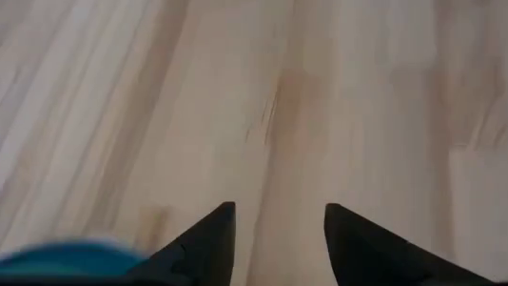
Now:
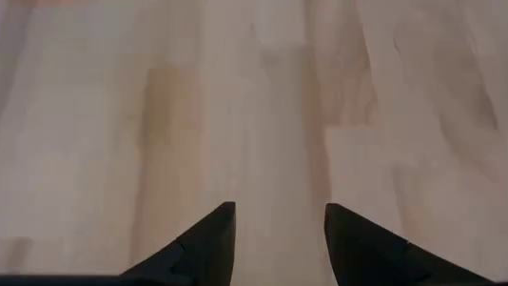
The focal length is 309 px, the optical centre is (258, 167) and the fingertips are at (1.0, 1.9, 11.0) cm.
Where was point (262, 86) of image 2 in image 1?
[388, 101]
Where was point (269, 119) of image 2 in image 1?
[393, 134]
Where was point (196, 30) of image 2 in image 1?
[327, 40]
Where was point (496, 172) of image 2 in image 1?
out of view
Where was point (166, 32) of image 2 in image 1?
[298, 38]
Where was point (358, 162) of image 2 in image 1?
[484, 188]
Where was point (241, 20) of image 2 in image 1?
[372, 35]
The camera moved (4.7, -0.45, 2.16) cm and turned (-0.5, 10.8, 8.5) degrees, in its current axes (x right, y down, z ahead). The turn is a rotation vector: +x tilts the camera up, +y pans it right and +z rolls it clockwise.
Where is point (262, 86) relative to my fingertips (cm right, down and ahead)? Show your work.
Match in image 1: (388, 101)
Lens distortion: small
Without the rotation = (388, 101) rotated by (0.5, -10.8, -8.5) degrees = (314, 89)
Shift in x = 314 - 262 = 52 px
Pixels from centre = 314 - 258 = 56 px
Depth = (focal length * move right - pixels from centre * move ahead) / shift = (309 * 4.7 - 56 * 2.16) / 52 = (1452.3 - 120.96) / 52 = 1331.34 / 52 = 25.6 cm
Right of the camera = (x - centre x) * depth / focal length = (262 - 258) * 25.6 / 309 = 0.3 cm
Down from the camera = (y - centre y) * depth / focal length = (86 - 167) * 25.6 / 309 = -6.7 cm
From the fingertips = (right, down, depth) - fingertips = (0.3, -6.7, 25.6) - (1.0, 1.9, 11.0) = (-0.7, -8.6, 14.6) cm
Between the fingers? no
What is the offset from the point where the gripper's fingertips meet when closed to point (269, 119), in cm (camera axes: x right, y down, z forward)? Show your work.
Match in image 1: (393, 134)
Lens distortion: small
Without the rotation = (393, 134) rotated by (0.5, -10.8, -8.5) degrees = (322, 119)
Shift in x = 322 - 269 = 53 px
Pixels from centre = 322 - 258 = 64 px
Depth = (focal length * move right - pixels from centre * move ahead) / shift = (309 * 4.7 - 64 * 2.16) / 53 = (1452.3 - 138.24) / 53 = 1314.06 / 53 = 24.8 cm
Right of the camera = (x - centre x) * depth / focal length = (269 - 258) * 24.8 / 309 = 0.9 cm
Down from the camera = (y - centre y) * depth / focal length = (119 - 167) * 24.8 / 309 = -3.9 cm
From the fingertips = (right, down, depth) - fingertips = (0.9, -3.9, 24.8) - (1.0, 1.9, 11.0) = (-0.1, -5.8, 13.8) cm
Between the fingers? no
